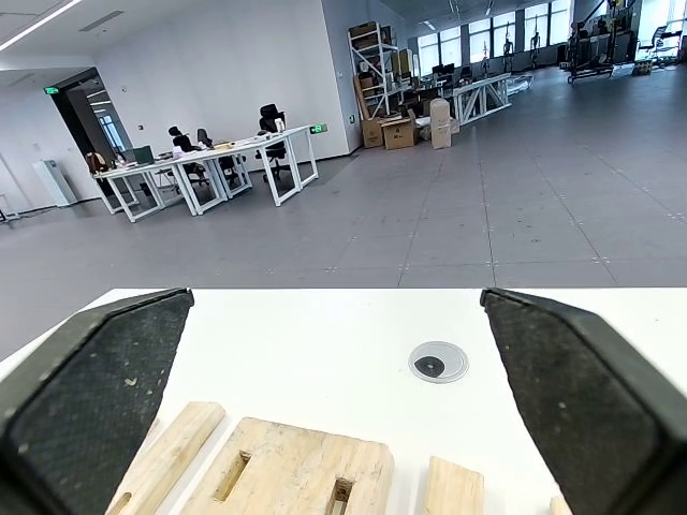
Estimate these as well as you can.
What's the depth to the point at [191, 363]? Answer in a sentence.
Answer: The range from the camera to the point at [191, 363] is 42.2 centimeters.
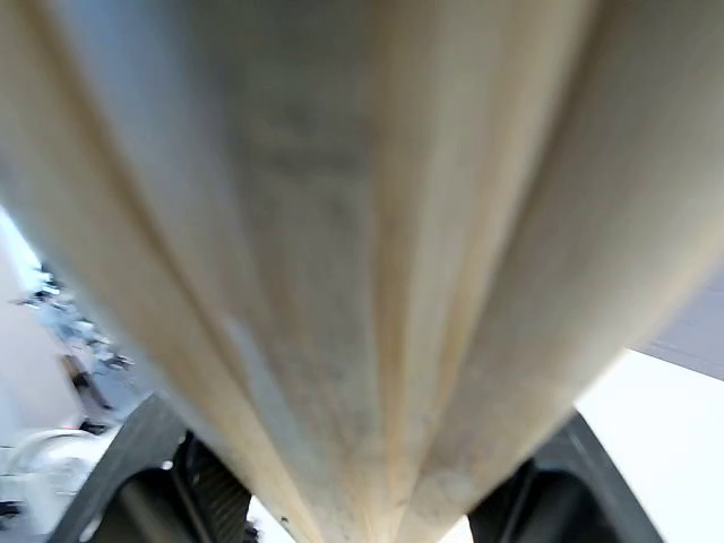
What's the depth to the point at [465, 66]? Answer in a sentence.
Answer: The range from the camera to the point at [465, 66] is 3.9 centimeters.
